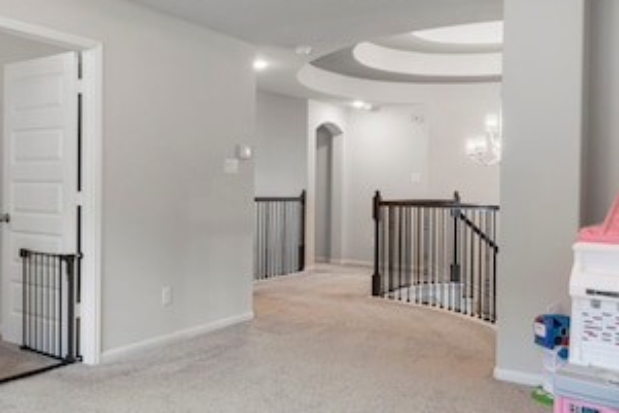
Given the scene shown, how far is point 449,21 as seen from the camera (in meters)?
4.84

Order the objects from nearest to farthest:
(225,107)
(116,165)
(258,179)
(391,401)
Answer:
(391,401) → (116,165) → (225,107) → (258,179)

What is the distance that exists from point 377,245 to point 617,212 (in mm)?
4059

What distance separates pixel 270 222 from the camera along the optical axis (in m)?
8.48

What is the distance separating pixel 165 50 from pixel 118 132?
32.2 inches

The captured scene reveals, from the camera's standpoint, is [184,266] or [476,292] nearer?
[184,266]

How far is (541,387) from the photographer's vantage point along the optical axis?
370 cm

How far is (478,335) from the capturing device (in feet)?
16.7

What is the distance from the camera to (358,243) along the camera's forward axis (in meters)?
10.0

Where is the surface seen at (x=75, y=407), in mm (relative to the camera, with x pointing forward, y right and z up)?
(3138, -1283, -1096)

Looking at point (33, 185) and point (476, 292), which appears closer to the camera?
point (33, 185)

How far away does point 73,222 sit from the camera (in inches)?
156

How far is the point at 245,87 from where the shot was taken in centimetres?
535

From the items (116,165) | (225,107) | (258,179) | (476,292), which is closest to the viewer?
(116,165)

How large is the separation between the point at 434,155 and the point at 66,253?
6.72 meters

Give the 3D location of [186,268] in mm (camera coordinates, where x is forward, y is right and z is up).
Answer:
(4727, -1011, -495)

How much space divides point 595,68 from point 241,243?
3.04 meters

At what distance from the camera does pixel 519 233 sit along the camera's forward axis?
13.0 ft

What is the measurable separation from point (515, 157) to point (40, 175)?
10.7 ft

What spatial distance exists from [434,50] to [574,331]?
612 centimetres

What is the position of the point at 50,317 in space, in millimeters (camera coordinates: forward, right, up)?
(4091, -1861, -794)

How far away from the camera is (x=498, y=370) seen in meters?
4.01

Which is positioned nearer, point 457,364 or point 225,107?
point 457,364
